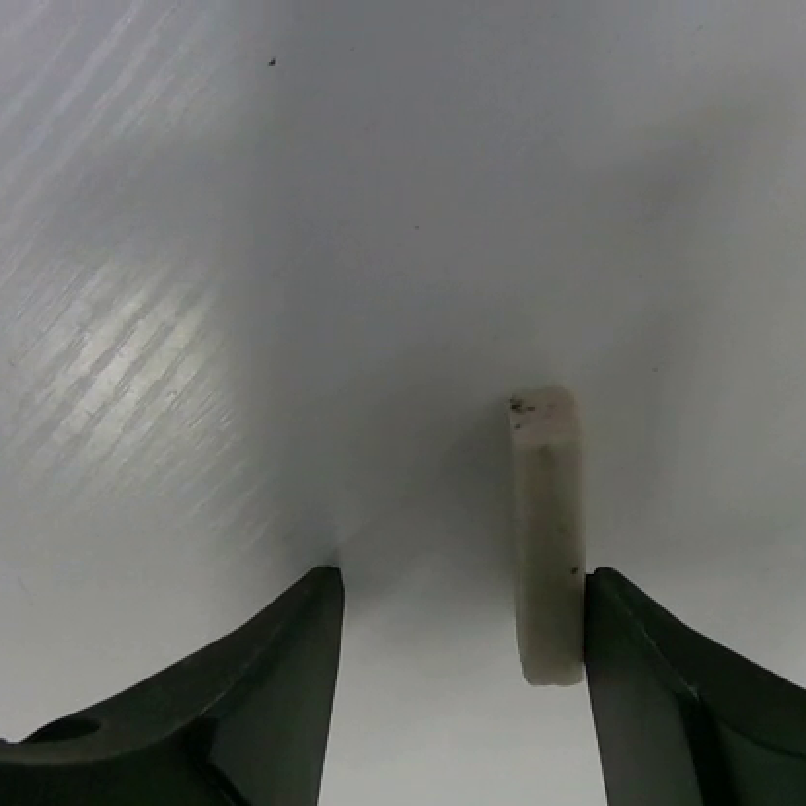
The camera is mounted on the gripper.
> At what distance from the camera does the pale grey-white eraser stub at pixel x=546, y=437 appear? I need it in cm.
12.7
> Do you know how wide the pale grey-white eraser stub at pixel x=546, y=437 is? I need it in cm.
1.2
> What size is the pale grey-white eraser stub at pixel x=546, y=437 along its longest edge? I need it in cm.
5.6
